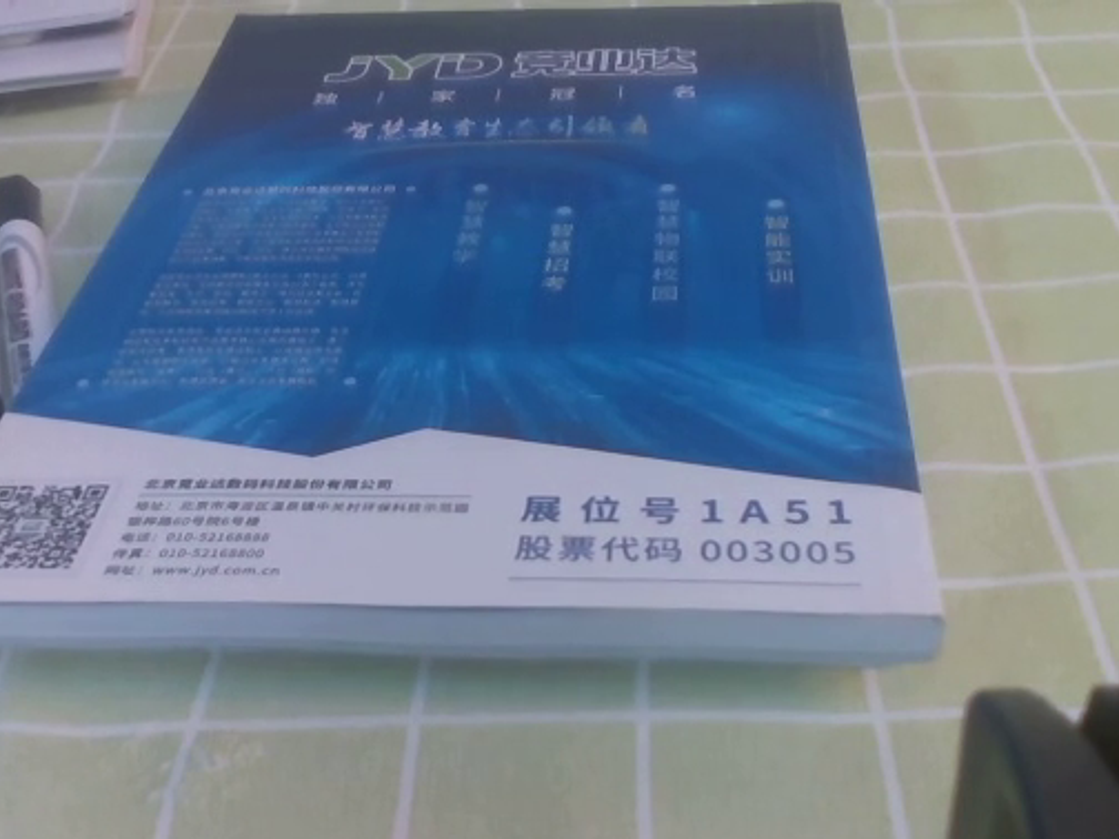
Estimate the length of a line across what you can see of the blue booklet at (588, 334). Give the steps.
Actual size ≈ 20.6 cm
Endpoints: (52, 334), (893, 334)
Size in the image = 893 − 52 = 841 px
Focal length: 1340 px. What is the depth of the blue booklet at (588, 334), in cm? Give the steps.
Depth = focal length × actual size / size in the image = 1340 × 20.6 / 841 = 32.8 cm
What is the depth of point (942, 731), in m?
0.266
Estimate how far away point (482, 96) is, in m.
0.414
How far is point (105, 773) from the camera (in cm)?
27.5
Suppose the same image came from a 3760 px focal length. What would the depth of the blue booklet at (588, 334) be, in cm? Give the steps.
Depth = focal length × actual size / size in the image = 3760 × 20.6 / 841 = 92.1 cm
